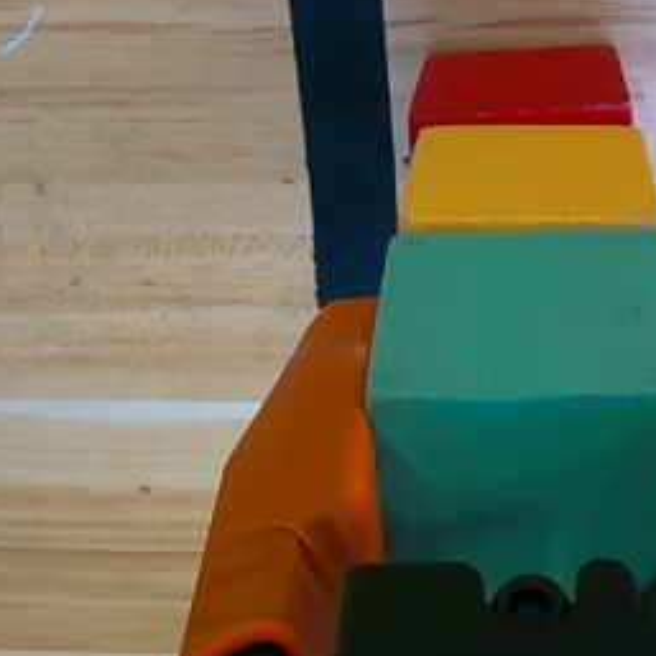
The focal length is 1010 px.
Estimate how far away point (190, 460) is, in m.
0.27
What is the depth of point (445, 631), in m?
0.07
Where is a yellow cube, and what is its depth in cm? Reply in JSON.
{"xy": [481, 177], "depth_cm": 15.5}
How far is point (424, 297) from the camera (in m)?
0.13
